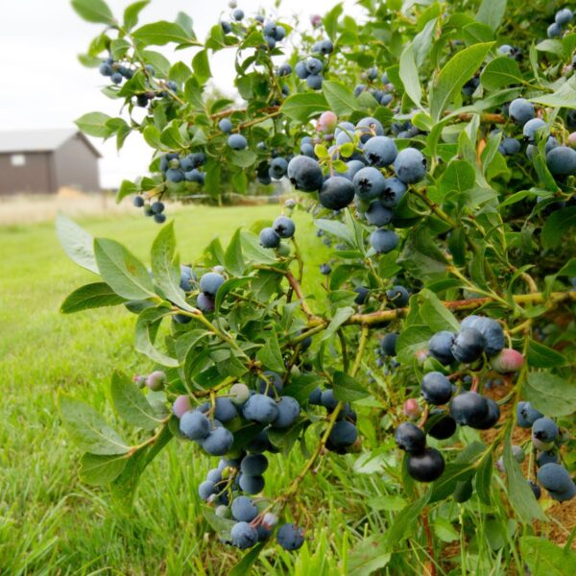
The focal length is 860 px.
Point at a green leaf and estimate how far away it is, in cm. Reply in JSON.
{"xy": [519, 487], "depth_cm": 39.0}
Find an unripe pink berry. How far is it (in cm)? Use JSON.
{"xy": [507, 361], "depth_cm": 35.9}
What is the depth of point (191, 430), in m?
0.36
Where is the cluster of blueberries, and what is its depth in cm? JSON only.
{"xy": [444, 392], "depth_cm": 35.1}
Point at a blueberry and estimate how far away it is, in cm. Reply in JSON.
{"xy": [425, 465], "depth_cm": 37.3}
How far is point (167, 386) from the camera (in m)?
0.41
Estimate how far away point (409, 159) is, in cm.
37.1
